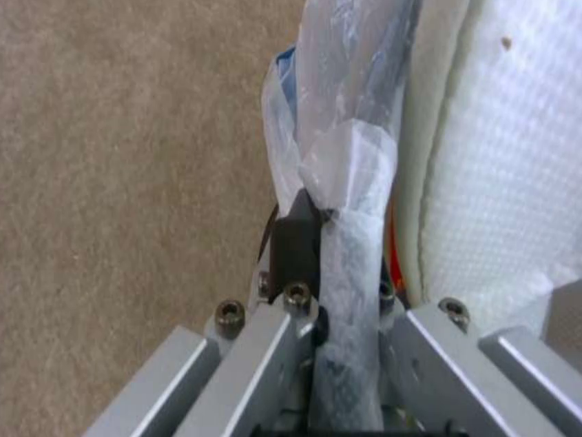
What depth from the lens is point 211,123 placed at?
409 millimetres

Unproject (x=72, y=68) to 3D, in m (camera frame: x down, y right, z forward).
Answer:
(-0.131, -0.254, 0.379)

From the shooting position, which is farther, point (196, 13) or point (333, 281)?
point (196, 13)

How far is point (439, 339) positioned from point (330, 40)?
3.45 inches

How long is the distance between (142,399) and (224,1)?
44.9 centimetres

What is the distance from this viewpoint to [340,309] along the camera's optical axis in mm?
100

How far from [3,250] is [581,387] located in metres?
0.44

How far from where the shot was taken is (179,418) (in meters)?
0.07

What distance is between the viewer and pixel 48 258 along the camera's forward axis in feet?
1.12

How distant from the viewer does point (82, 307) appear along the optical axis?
343mm

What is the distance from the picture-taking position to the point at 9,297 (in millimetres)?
329

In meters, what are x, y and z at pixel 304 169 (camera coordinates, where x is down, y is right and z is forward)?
(-0.014, 0.005, 0.125)

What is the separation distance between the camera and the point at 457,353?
0.250 ft

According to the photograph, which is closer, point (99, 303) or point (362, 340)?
point (362, 340)

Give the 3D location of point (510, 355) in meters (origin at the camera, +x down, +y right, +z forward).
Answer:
(0.024, 0.051, 0.078)

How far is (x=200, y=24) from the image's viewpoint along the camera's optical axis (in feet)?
1.40

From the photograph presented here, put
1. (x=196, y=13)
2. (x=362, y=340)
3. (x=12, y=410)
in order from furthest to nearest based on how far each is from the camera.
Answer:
(x=196, y=13) > (x=12, y=410) > (x=362, y=340)

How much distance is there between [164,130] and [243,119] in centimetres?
9.5

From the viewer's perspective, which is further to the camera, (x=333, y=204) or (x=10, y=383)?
(x=10, y=383)

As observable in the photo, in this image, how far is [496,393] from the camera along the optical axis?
6.7 cm

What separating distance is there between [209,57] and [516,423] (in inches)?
16.90

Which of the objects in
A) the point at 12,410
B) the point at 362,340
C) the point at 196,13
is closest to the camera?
the point at 362,340

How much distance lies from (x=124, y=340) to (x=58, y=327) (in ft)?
0.21
